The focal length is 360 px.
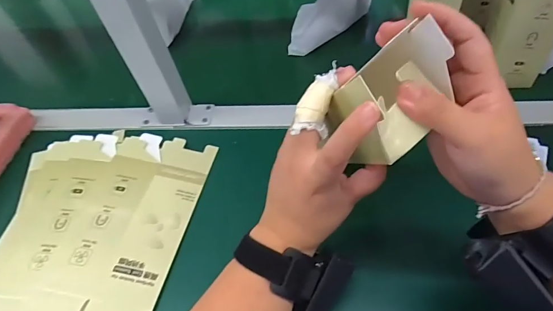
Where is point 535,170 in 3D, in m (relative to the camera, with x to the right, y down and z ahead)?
(0.173, 0.010, 0.229)

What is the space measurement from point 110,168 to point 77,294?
0.149 m

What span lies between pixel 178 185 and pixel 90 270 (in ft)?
0.400

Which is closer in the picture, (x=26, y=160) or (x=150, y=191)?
(x=150, y=191)

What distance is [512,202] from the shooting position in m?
0.231

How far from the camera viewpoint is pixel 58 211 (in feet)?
1.374

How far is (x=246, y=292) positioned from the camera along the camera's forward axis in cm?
28.3

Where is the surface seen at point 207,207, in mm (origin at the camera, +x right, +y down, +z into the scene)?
(-79, 61, 432)

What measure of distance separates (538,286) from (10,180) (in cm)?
58.9

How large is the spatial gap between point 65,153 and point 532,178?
0.490 metres

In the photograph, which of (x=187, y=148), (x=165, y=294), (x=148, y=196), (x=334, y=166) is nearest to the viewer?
(x=334, y=166)

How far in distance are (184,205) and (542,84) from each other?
0.590 m

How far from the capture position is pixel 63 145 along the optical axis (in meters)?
0.479

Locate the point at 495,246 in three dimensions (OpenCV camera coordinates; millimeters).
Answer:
(144, 60, 229)

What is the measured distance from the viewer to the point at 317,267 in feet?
1.003

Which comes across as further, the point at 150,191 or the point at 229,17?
the point at 229,17

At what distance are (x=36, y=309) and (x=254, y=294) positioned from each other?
22.3 cm

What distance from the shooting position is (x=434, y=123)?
0.734ft

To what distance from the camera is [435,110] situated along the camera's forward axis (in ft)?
0.716

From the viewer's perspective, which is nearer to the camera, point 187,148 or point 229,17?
point 187,148

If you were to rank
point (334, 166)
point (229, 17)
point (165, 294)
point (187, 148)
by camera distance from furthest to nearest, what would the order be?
1. point (229, 17)
2. point (187, 148)
3. point (165, 294)
4. point (334, 166)

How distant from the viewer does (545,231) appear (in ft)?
0.735

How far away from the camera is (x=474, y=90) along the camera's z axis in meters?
0.224
